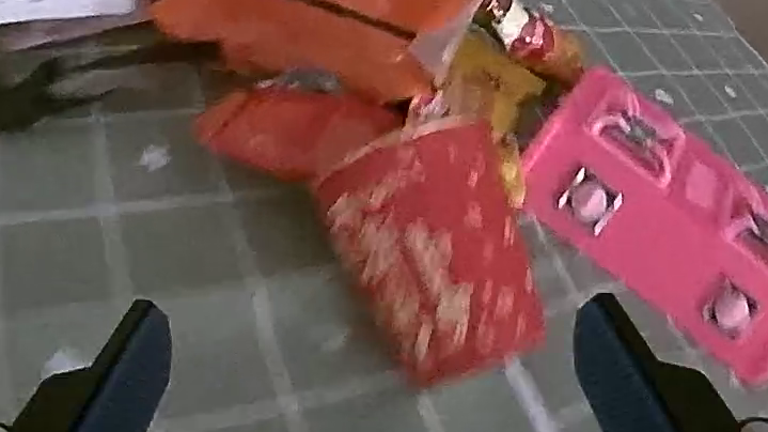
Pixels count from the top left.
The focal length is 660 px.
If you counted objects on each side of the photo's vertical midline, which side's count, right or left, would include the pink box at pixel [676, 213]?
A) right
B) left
A
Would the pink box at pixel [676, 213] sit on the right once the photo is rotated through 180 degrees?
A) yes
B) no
B
